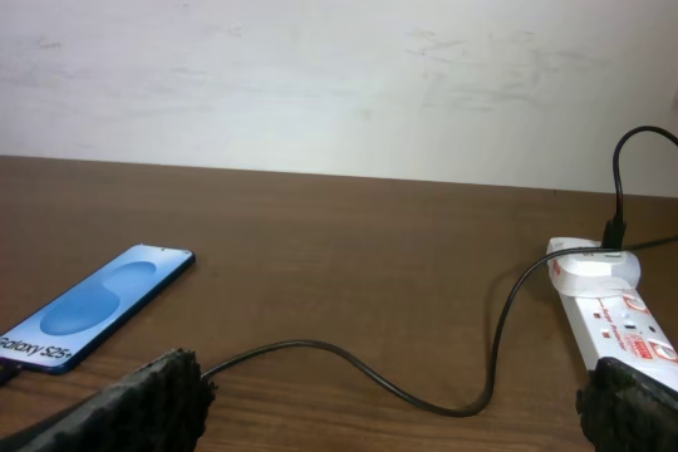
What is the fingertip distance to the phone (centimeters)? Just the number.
34.6

